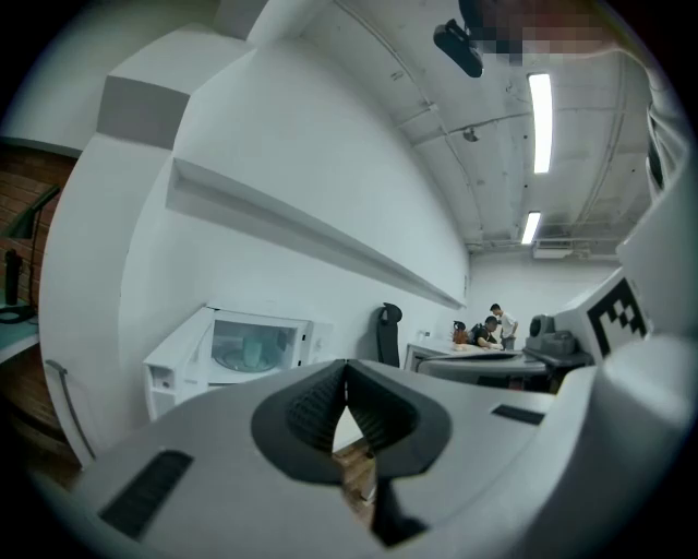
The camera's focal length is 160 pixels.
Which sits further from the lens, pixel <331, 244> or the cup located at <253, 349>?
Pixel <331, 244>

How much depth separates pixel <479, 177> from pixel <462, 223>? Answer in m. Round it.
About 1.1 m

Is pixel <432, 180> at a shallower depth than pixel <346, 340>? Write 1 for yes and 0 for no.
0

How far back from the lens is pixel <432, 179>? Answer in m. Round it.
About 2.0 m

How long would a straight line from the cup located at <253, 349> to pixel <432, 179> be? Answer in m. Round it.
About 2.7 m

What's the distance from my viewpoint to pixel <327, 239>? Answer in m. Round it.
About 1.0 m

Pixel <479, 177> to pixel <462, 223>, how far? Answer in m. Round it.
About 1.3 m

